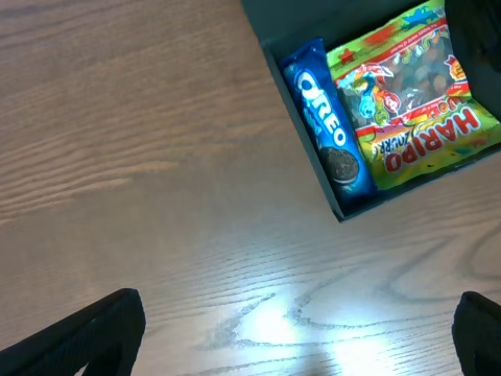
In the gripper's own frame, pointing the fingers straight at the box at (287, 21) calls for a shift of 0.8 cm to the left and 7.3 cm up.
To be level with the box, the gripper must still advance 27.7 cm.
